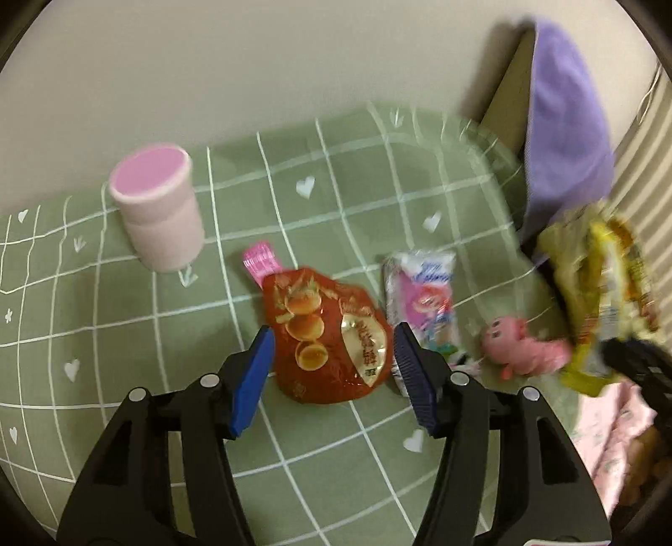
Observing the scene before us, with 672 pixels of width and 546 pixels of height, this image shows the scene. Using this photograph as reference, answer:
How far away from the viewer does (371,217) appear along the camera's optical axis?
194 mm

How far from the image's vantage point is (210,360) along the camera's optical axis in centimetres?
12.0

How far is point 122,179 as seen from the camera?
90 mm

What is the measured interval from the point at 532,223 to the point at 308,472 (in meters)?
0.351

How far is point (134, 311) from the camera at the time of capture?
0.387 ft

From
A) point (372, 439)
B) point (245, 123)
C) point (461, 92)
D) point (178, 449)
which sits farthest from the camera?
point (461, 92)

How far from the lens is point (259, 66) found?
148 millimetres

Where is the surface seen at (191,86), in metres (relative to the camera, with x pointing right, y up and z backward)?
(-0.107, 0.139, -0.137)

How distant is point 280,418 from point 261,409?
11 mm

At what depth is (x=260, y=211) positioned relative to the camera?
0.181 m

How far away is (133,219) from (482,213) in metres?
0.251

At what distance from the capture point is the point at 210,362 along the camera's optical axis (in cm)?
11.9

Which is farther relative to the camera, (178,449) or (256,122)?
(256,122)

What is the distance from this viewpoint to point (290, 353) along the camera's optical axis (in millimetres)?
112

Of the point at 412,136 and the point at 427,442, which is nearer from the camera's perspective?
the point at 427,442

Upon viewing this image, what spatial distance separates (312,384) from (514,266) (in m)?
0.198

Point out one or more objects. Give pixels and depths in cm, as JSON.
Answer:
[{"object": "pink-and-white wrapper", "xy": [424, 298], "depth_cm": 15.9}, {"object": "red snack packet", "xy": [325, 336], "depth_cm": 11.3}, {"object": "green checked cloth", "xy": [378, 189], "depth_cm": 18.9}, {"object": "pink lidded jar", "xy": [157, 214], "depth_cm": 10.5}, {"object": "pink toy", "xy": [521, 346], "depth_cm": 14.0}]

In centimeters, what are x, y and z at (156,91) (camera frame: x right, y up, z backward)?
(-13.2, 13.4, -12.5)
